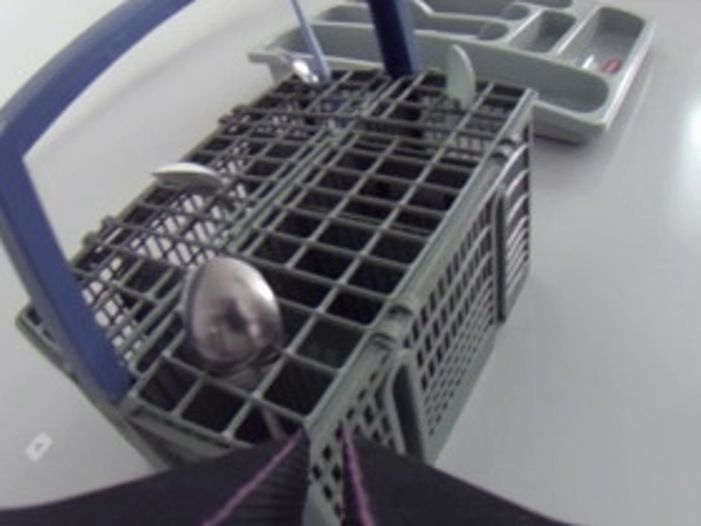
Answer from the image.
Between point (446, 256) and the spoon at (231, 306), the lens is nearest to the spoon at (231, 306).
